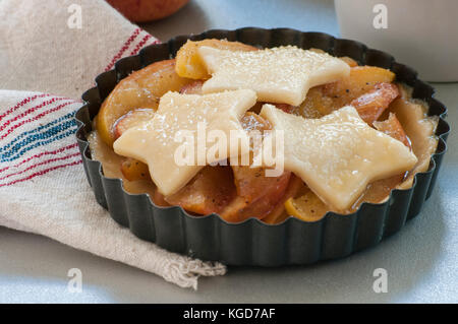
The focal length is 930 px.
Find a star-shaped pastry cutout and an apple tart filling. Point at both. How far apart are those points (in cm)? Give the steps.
Star-shaped pastry cutout: pixel (338, 153), depth ≈ 31.0 cm
Apple tart filling: pixel (263, 98), depth ≈ 33.3 cm
Difference across the image ≈ 3.2 cm
Depth difference = 33.3 − 31.0 = 2.3 cm
Distance = √(difference across the image² + depth difference²) = √(3.2² + 2.3²) = 3.9 cm
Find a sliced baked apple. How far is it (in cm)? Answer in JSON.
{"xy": [137, 94], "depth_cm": 35.1}
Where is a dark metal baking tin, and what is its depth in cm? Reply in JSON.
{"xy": [256, 232], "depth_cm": 29.9}
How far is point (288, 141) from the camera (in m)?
0.310
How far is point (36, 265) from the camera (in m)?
0.320
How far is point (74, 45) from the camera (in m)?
0.404
